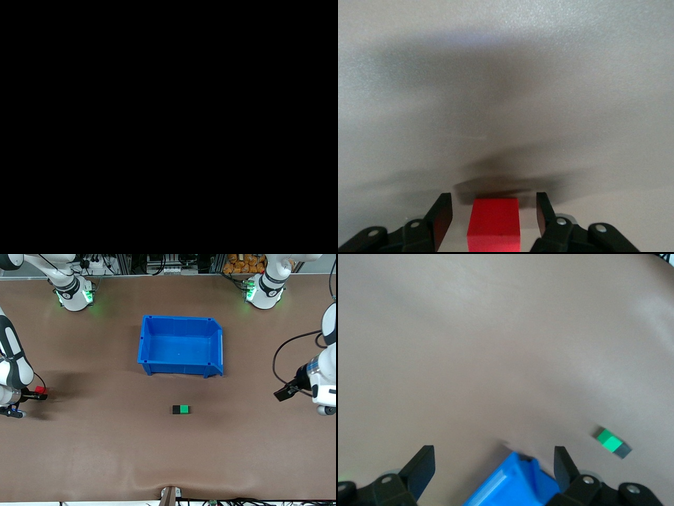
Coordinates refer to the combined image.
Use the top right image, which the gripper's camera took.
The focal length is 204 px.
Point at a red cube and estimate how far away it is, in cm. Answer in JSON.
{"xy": [493, 220], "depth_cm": 14.1}
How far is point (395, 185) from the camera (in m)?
0.15
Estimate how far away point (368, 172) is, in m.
0.15
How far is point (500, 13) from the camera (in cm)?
11.2
